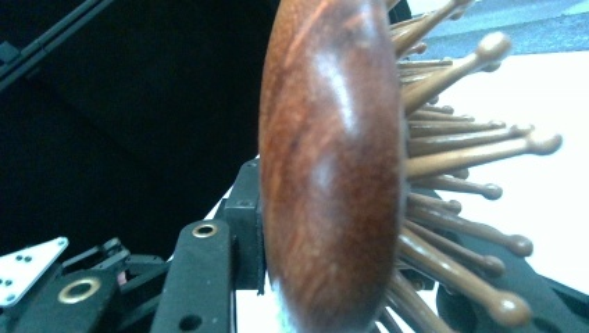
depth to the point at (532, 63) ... 39 cm.
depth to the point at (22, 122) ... 85 cm.
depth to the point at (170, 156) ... 117 cm.
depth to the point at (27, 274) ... 26 cm.
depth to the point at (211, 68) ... 118 cm.
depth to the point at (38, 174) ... 91 cm.
